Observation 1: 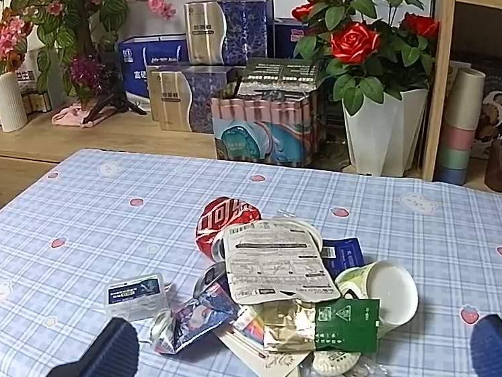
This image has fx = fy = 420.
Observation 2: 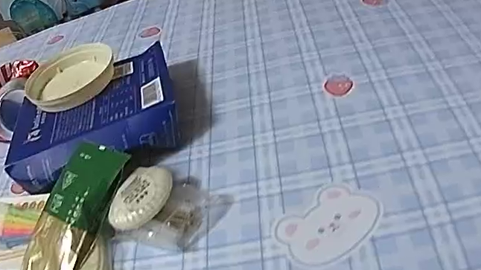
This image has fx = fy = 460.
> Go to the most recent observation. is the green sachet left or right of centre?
left
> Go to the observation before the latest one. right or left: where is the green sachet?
right
